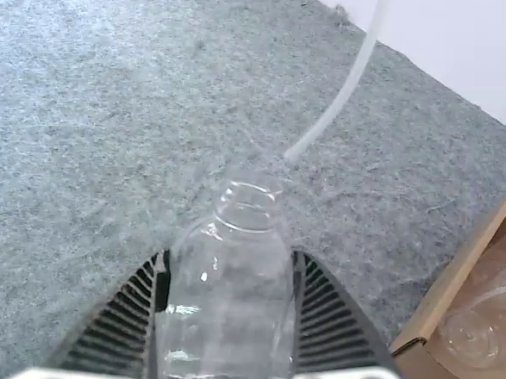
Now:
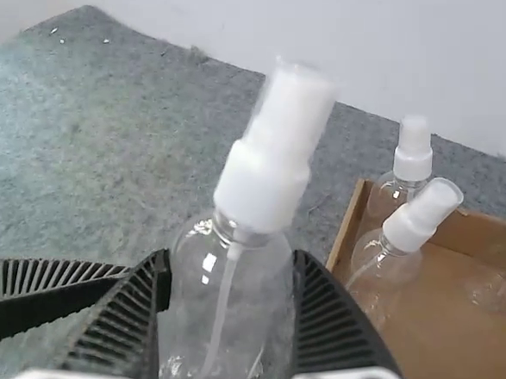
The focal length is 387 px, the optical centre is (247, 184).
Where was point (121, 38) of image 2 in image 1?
out of view
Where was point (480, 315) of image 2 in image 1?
out of view
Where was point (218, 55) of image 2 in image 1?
[360, 23]
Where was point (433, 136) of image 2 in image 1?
out of view
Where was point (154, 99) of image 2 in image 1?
[285, 44]
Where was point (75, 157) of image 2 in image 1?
[194, 72]
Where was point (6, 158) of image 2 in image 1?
[127, 51]
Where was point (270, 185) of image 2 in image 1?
moved
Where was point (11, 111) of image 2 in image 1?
[142, 10]
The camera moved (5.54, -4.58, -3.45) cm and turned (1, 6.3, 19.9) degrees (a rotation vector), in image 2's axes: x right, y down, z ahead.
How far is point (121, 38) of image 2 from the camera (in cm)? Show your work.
Match in image 1: out of view, so can't triangulate
Estimated depth ≈ 60.2 cm
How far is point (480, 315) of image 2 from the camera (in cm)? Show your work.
Match in image 1: out of view, so can't triangulate
Estimated depth ≈ 30.8 cm
